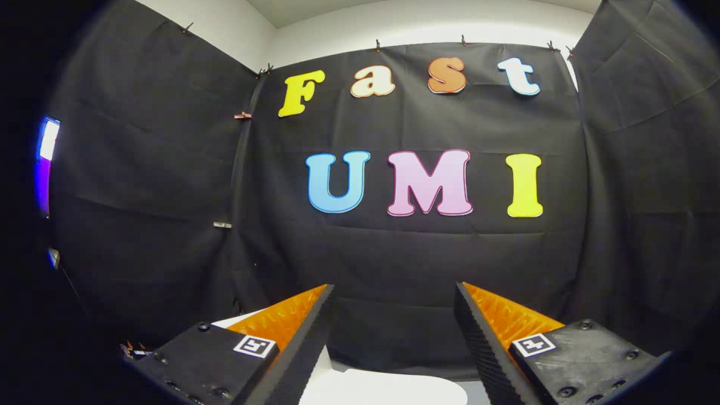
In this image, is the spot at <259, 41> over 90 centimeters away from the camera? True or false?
True.
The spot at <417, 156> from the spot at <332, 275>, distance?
73.5 centimeters.
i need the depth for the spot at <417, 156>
105.7 centimeters.
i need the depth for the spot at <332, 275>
110.5 centimeters.
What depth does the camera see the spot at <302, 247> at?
118.1 centimeters.
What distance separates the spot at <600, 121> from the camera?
63.9 centimeters.
